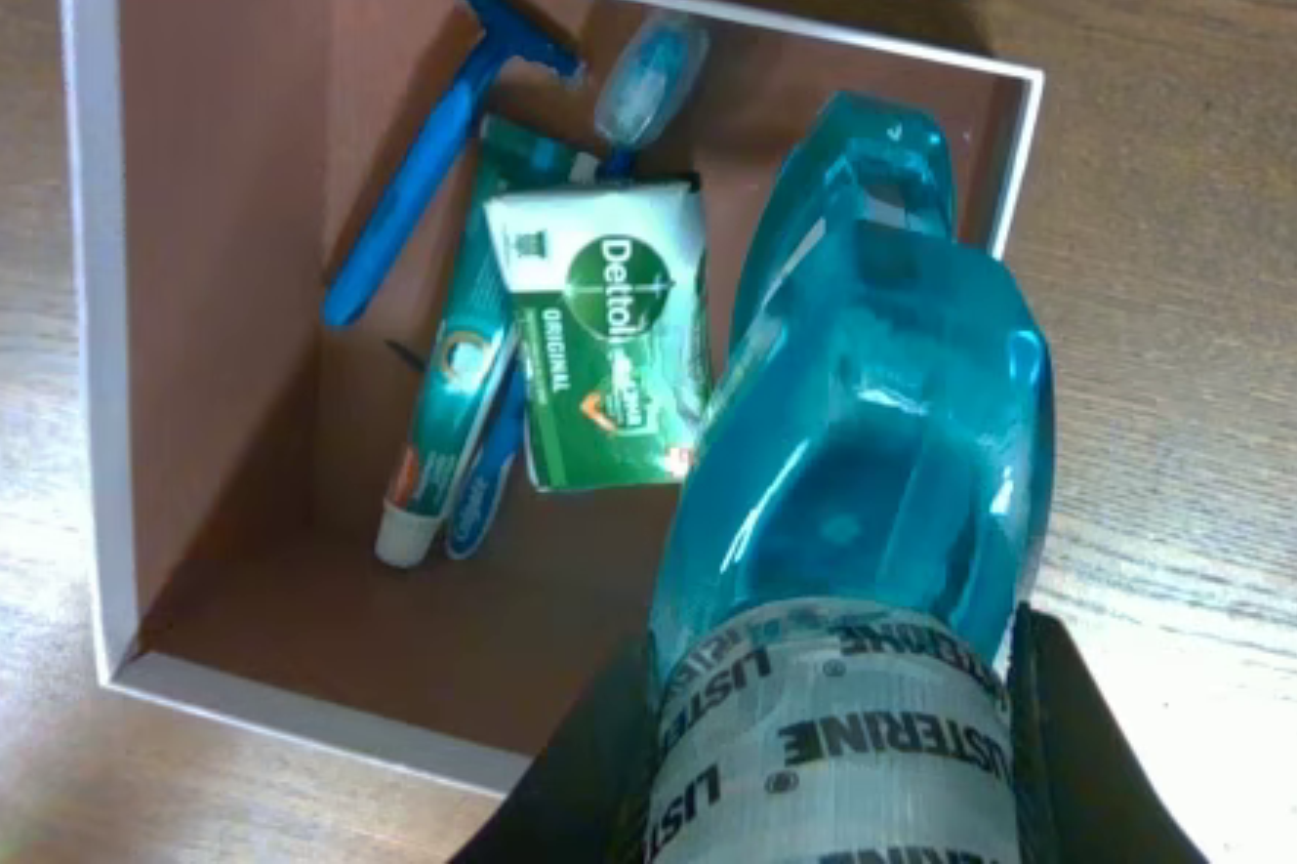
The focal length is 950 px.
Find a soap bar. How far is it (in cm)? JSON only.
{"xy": [595, 244], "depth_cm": 24.4}
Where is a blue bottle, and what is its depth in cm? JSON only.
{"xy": [862, 511], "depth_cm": 8.2}
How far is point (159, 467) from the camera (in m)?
0.242
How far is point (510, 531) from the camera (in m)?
0.314
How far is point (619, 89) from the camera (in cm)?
24.8
